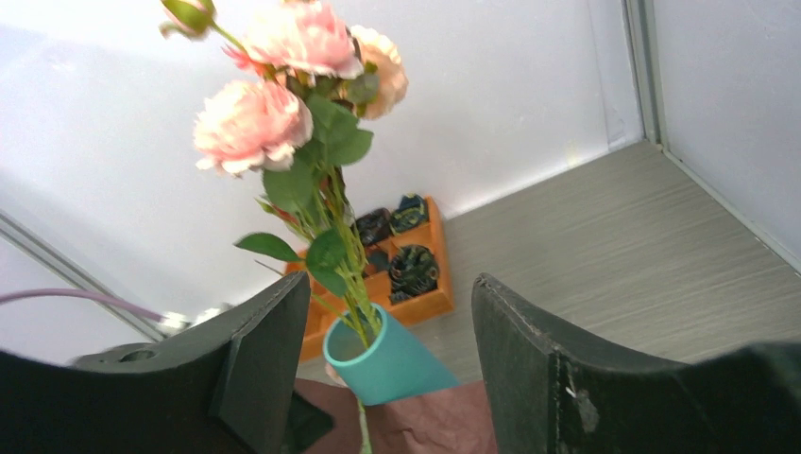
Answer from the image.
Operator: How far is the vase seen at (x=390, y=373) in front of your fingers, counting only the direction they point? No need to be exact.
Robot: 0.06 meters
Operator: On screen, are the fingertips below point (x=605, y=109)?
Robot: yes
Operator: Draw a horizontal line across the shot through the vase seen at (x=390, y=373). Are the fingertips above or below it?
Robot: above
